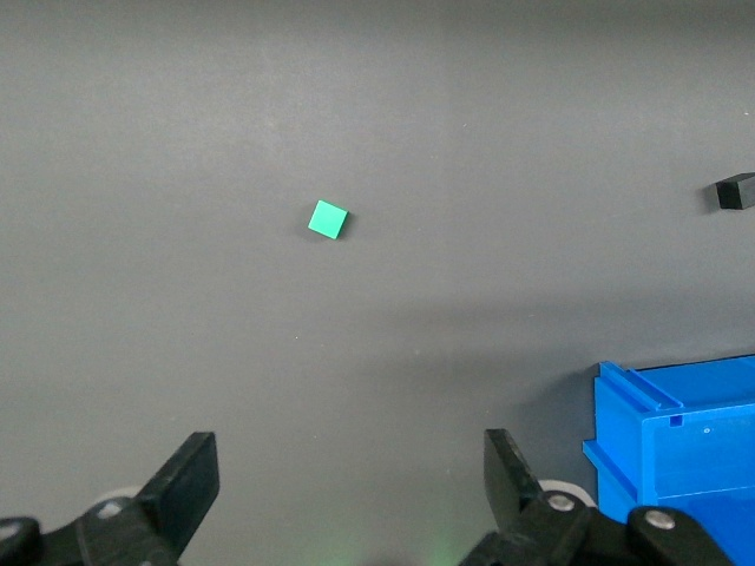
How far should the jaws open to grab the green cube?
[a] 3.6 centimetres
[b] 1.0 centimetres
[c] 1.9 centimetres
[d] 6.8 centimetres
a
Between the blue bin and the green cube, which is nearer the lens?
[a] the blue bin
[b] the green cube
b
